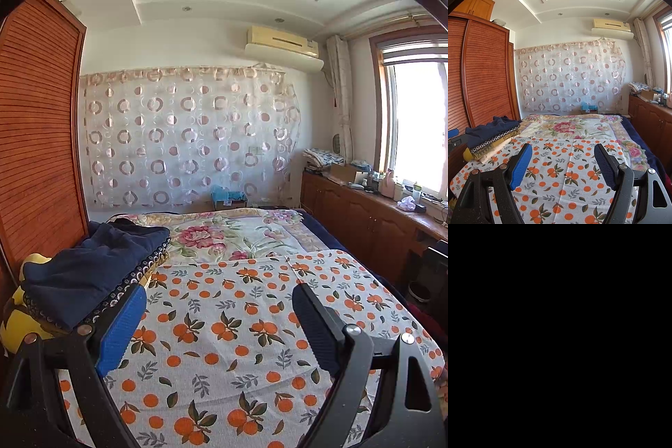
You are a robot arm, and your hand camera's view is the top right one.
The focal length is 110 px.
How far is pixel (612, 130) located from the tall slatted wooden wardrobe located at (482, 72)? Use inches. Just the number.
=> 59.0
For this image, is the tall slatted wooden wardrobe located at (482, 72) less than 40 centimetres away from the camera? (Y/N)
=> N
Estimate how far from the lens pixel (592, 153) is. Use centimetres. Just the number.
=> 39.1
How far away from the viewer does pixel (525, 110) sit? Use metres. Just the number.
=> 2.461
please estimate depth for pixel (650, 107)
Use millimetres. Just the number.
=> 1148
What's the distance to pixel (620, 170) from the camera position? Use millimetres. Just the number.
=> 66
